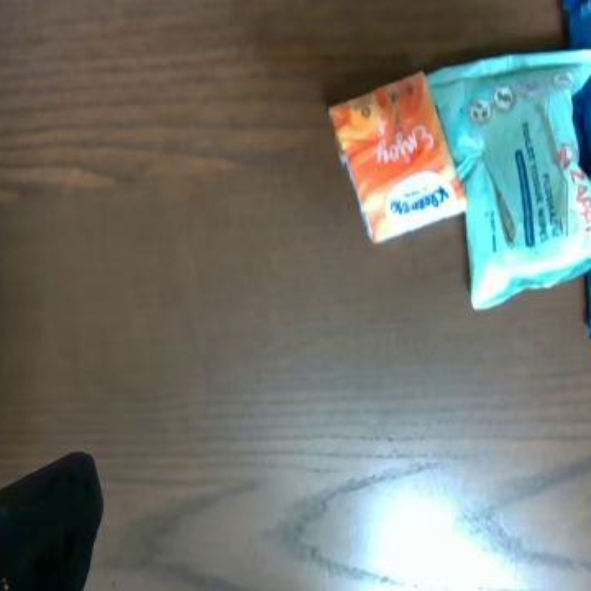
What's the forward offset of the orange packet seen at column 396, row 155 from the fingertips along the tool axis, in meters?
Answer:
0.204 meters.
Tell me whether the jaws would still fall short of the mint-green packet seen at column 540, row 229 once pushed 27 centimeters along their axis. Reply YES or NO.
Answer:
NO.
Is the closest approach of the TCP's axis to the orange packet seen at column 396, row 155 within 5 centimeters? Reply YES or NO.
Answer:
YES.
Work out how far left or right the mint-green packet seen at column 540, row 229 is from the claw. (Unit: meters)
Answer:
0.092 meters to the right.
